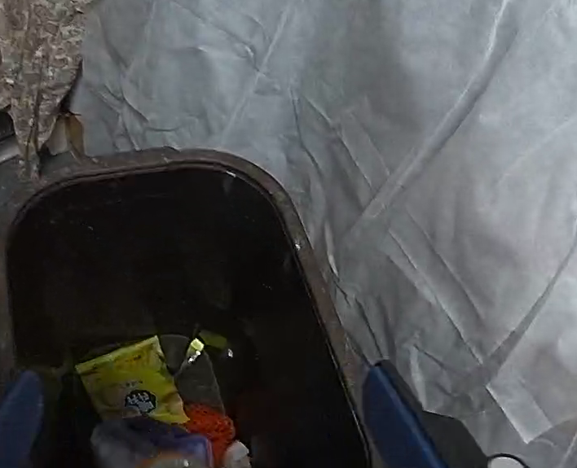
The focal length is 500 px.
is point (x=115, y=280) behind the dark bin at (x=307, y=277) depth-wise
Format: JSON Answer: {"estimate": true}
Tell me if point (x=482, y=124) is beyond 440 mm from the camera. Format: JSON Answer: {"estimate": false}
In three-dimensional space, how far apart are the dark bin at (x=307, y=277) and point (x=385, y=253) in millimeters? Format: JSON Answer: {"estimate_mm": 80}
Quick one: point (x=438, y=158) or point (x=344, y=264), which is farther out from the camera? Format: JSON Answer: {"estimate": "point (x=344, y=264)"}
How far does point (x=439, y=240) lie from the point of view of this shot in millimeters? Format: JSON Answer: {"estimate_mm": 332}
Tell me the distance from the viewpoint to point (x=433, y=152). I need it in millimeters. Format: JSON Answer: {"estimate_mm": 319}
is point (x=385, y=253) closer than 880 mm to the camera
Format: JSON Answer: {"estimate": true}
